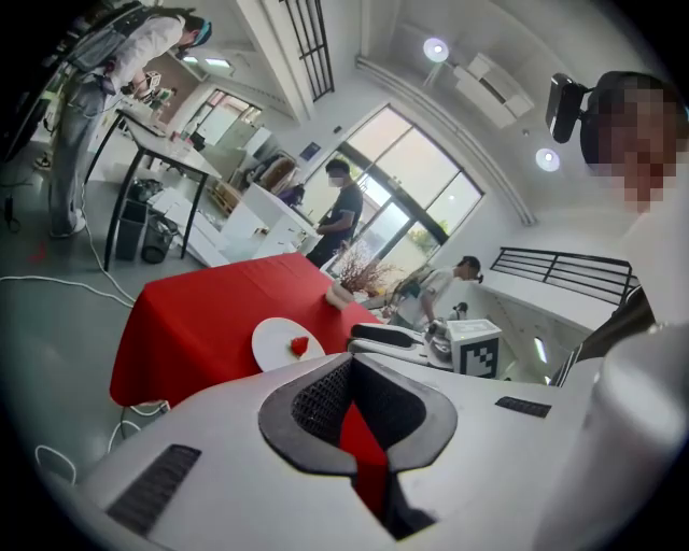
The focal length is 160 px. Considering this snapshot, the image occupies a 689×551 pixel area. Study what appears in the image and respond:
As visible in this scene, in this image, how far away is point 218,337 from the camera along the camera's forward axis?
19.3 cm

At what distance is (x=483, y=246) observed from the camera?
11.506ft

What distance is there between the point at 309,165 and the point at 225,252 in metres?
2.870

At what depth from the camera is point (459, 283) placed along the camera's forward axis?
3.629 metres

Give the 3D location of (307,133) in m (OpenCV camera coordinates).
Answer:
(-0.936, -3.399, 3.116)

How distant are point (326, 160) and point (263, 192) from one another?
8.771ft

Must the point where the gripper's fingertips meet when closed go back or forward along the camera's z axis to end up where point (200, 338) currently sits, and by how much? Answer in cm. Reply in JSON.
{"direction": "forward", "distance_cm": 6.0}

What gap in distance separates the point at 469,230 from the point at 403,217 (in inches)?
70.55

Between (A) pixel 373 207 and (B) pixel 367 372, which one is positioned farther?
(A) pixel 373 207

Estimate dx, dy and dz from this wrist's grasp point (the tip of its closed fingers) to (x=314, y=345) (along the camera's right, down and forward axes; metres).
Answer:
(-0.074, 0.095, 0.214)

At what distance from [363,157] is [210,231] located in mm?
3657

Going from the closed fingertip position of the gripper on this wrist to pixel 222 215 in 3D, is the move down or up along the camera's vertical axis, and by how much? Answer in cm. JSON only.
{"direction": "up", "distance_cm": 101.4}

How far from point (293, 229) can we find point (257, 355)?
201.4 cm

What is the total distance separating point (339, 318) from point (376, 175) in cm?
402.0

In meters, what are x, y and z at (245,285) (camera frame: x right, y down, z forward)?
(-0.224, 0.023, 0.329)

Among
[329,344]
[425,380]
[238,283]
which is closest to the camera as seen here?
[425,380]

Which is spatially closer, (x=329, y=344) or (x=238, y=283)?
(x=238, y=283)

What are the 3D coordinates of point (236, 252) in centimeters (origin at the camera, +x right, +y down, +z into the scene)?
(-132.8, -28.1, 173.7)

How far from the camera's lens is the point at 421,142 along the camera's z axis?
3.312 meters

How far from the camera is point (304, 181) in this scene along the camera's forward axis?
346.4 cm

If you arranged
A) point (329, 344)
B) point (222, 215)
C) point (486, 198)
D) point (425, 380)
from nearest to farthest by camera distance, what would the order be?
point (425, 380) < point (329, 344) < point (222, 215) < point (486, 198)

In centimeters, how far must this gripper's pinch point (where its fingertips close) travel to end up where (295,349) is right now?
20.9

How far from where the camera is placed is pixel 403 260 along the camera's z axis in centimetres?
390.8

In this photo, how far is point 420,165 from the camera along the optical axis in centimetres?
344.3

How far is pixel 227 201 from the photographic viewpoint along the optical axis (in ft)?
7.577

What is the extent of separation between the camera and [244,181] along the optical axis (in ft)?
9.718

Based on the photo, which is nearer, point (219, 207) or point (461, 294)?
point (219, 207)
